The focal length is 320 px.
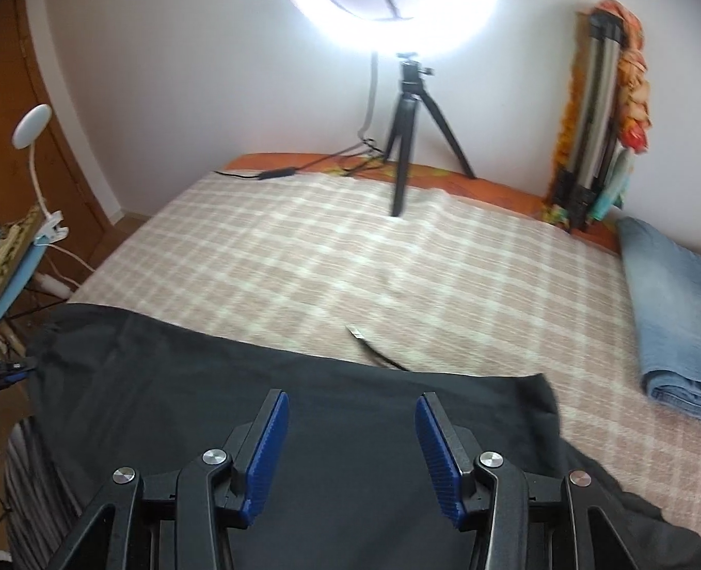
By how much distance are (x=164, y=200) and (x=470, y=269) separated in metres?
1.155

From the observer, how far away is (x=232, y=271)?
1.140ft

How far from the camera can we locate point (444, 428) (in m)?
0.086

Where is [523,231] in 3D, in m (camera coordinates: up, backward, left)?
(0.068, -0.341, -0.206)

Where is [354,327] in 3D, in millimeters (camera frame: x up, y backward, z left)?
(-36, -274, -3)

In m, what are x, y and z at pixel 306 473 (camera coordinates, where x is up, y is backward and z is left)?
(-0.124, -0.185, 0.030)

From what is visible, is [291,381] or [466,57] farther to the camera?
[466,57]

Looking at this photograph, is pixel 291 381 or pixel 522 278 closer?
pixel 291 381

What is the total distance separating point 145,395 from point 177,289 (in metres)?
0.147

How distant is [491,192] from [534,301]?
0.201 metres

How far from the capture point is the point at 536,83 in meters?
0.292

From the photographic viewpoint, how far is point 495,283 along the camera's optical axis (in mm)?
291

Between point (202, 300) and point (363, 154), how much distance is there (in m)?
0.349

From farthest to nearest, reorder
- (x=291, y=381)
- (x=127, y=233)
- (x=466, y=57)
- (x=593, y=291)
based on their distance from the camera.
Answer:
(x=127, y=233) > (x=466, y=57) > (x=593, y=291) > (x=291, y=381)

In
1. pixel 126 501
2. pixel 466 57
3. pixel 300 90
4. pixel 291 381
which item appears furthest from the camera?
pixel 300 90

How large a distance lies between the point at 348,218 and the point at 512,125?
259 mm

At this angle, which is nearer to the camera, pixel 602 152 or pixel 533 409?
pixel 533 409

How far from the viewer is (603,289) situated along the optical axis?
10.58 inches

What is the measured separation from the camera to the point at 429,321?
26.9 cm

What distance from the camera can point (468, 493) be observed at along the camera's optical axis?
0.064 m

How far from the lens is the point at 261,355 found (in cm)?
25.3

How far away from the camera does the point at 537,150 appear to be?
354mm

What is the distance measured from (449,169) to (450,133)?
0.250 feet
